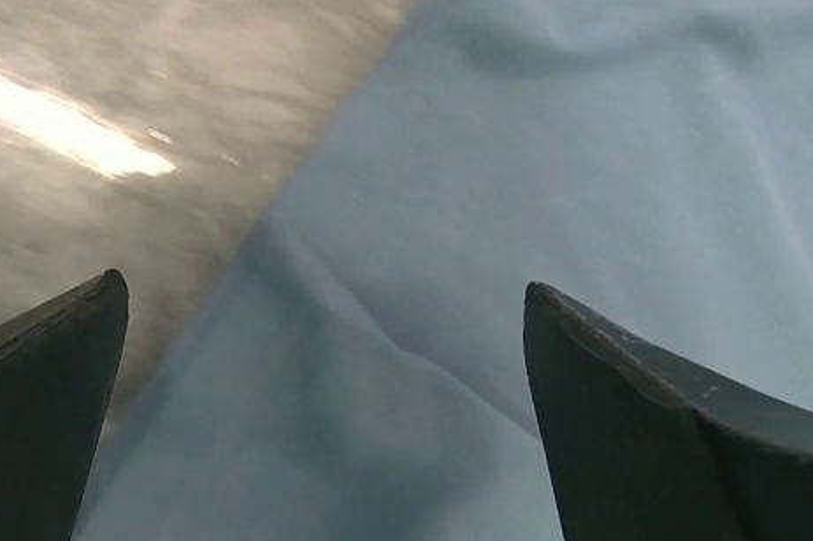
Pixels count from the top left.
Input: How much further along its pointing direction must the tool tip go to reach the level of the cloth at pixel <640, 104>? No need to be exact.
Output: 4 inches
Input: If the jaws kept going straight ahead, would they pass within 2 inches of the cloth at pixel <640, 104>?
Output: No
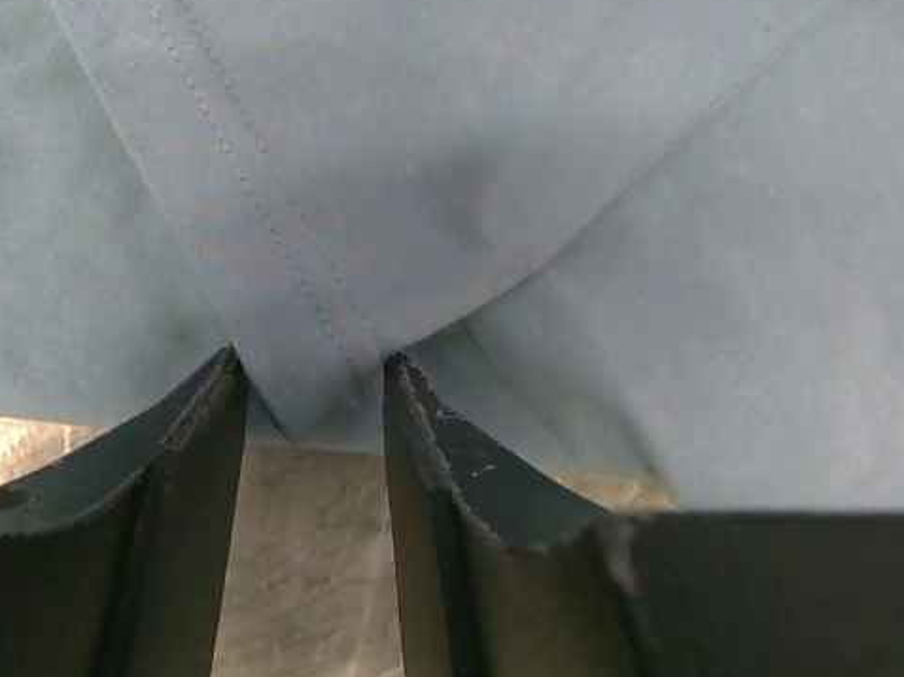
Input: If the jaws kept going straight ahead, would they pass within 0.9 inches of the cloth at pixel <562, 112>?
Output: No
